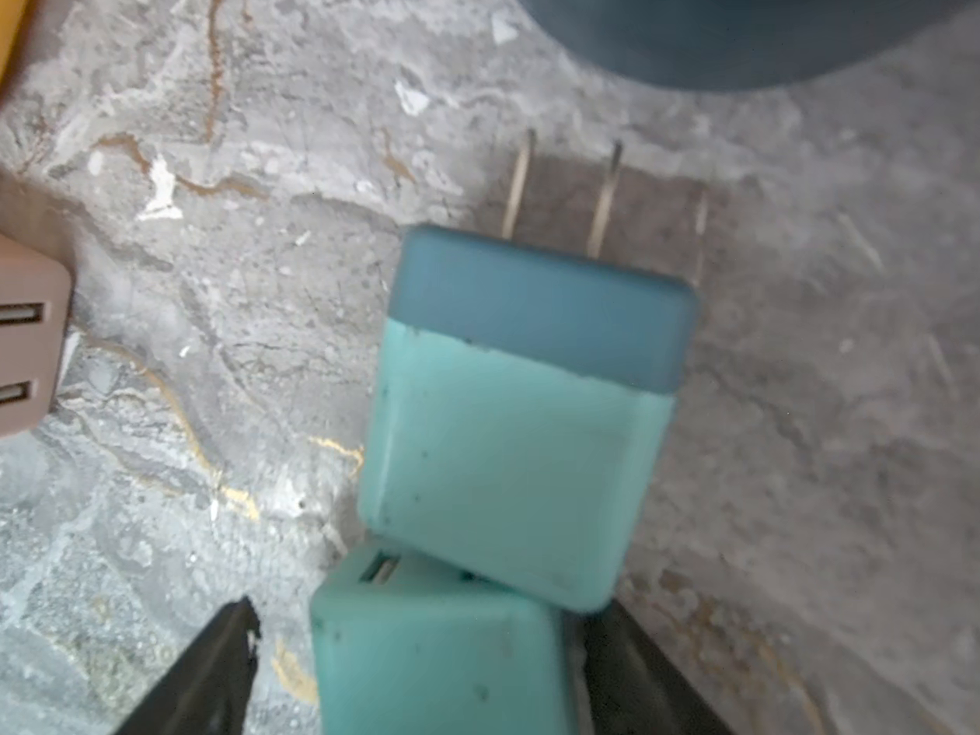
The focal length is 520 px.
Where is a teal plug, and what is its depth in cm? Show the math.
Pixel: (532, 349)
Edge pixels: (385, 325), (673, 401)
Size in pixels = √((673 - 385)² + (401 - 325)²) = 298 px
Physical size ≈ 4.1 cm
Distance = focal length · physical size / size in pixels = 520 · 4.1 / 298 = 7.2 cm
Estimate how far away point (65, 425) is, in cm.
13.3
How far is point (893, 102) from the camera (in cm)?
7.9
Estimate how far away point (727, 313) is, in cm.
8.9
